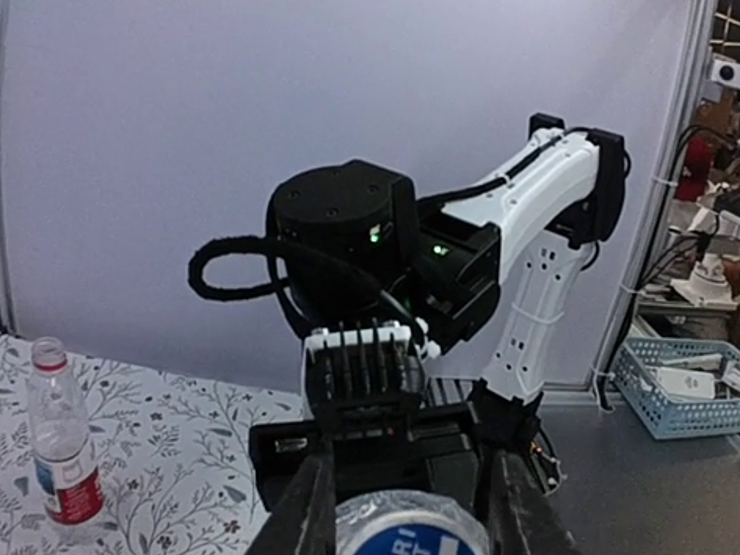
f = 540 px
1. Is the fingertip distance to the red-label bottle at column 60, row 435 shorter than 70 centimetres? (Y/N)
Y.
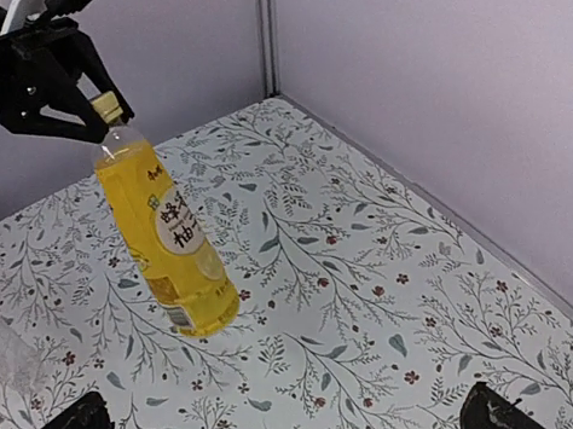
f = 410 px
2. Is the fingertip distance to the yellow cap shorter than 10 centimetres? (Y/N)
N.
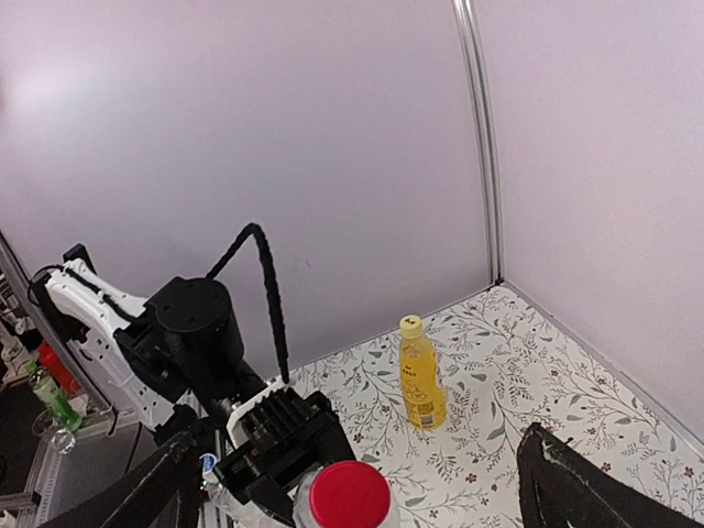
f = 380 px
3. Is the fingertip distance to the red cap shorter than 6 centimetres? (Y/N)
Y.
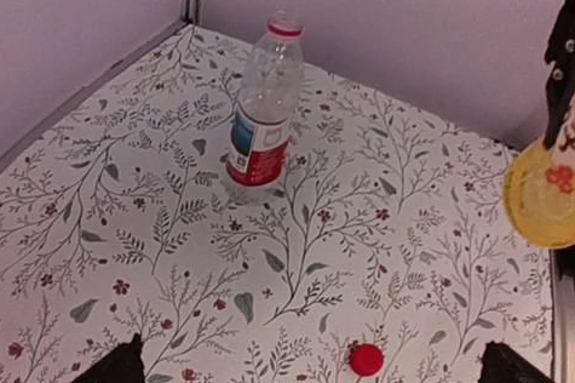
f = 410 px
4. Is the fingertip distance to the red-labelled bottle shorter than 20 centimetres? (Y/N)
N.
